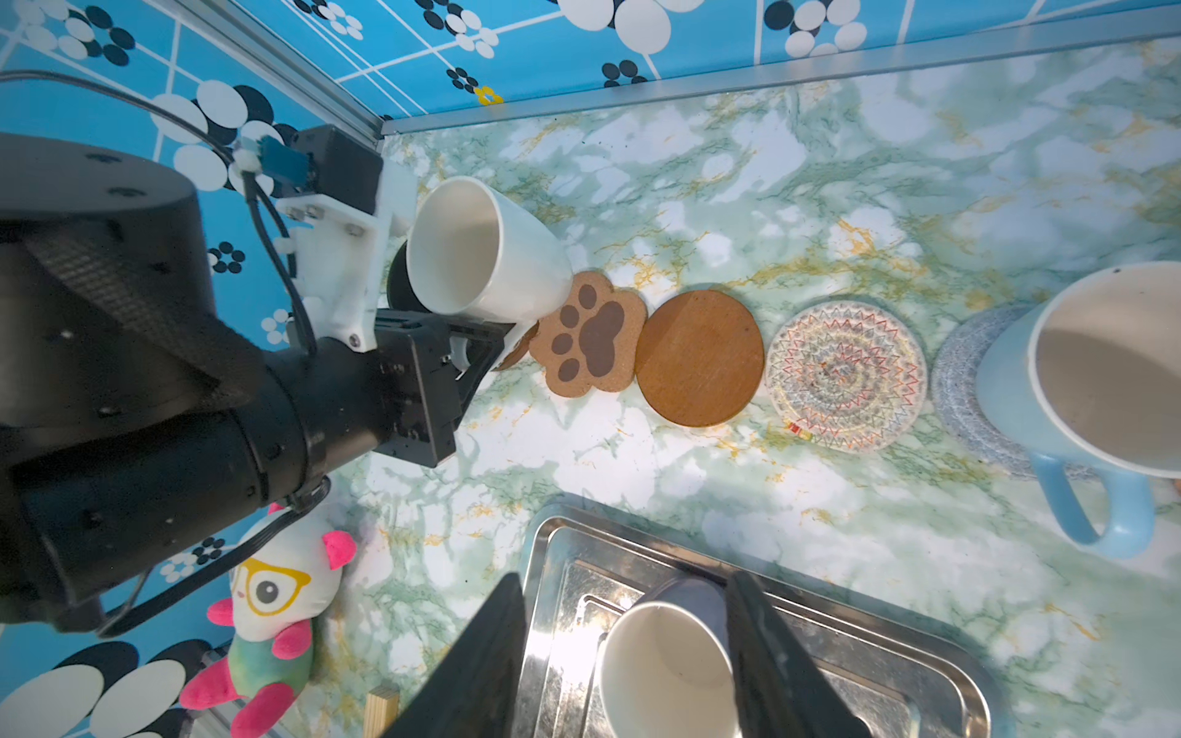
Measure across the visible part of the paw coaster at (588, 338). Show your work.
Real size ≈ 11.0 cm
Edge pixels: (560, 395), (620, 291)
Size in pixels = √((620 − 560)² + (395 − 291)²) = 120 px
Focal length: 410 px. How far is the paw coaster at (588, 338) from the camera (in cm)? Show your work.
Distance = focal length × real size ÷ size in pixels = 410 × 11.0 ÷ 120 = 37.6 cm
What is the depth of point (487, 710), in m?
0.072
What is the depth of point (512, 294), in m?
0.265
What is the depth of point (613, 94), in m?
0.457
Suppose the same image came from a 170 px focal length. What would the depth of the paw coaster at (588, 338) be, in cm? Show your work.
Distance = focal length × real size ÷ size in pixels = 170 × 11.0 ÷ 120 = 15.6 cm
